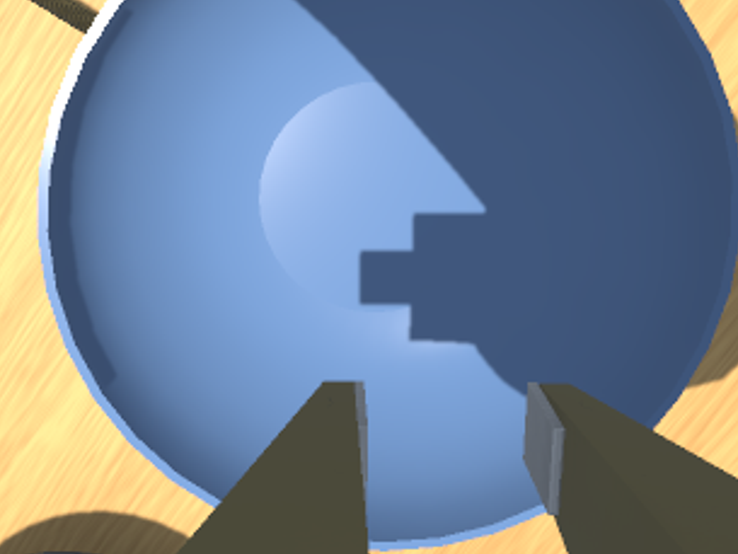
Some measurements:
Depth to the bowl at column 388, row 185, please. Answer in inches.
11.4 in

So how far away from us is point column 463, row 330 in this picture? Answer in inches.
11.9 in

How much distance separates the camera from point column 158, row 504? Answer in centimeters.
31.9 cm

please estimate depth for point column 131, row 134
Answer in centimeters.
25.9 cm

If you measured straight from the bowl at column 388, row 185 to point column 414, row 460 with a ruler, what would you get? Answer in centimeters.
9.2 cm

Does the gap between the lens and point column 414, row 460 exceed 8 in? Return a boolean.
true

